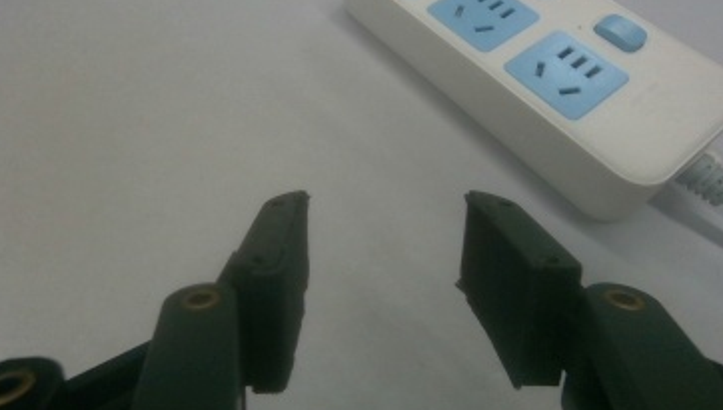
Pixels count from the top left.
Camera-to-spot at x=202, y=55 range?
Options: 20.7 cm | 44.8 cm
20.7 cm
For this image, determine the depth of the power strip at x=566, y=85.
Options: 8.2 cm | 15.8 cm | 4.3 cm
15.8 cm
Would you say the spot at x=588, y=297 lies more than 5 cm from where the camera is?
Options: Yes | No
Yes
